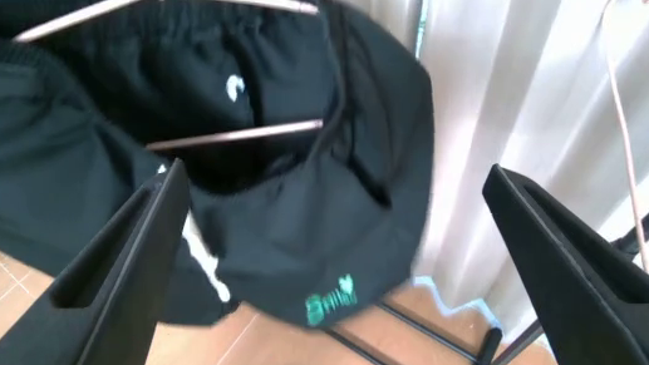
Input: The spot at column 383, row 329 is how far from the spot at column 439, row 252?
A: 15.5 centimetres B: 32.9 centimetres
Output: B
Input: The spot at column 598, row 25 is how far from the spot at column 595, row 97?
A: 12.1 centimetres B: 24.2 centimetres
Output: A
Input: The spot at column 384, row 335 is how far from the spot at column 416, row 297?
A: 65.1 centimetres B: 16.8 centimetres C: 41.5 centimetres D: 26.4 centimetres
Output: B
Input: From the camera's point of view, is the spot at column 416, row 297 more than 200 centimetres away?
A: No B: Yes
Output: A
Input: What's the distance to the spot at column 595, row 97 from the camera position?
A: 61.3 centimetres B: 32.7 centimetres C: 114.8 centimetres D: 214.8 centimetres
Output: A
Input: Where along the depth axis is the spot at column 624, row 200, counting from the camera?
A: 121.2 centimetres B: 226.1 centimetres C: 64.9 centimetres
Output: C
